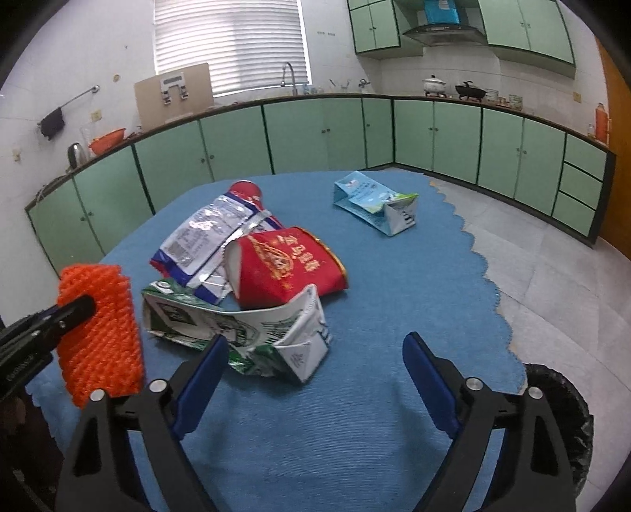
(1) Give the depth of point [442, 344] relative to the camera. Answer in a sentence.
Solution: The camera is 13.7cm from point [442, 344].
(2) depth of point [204, 79]
Tell me briefly.
Solution: Roughly 116.2cm from the viewpoint.
(3) I need the actual distance from point [264, 273] to point [204, 79], not the on-screen one. Tell me briefly.
Solution: Straight line: 181.3cm.
(4) Estimate the real-world distance between point [187, 112] and point [361, 146]. Answer in a sentence.
Solution: It comes to 149.0cm.
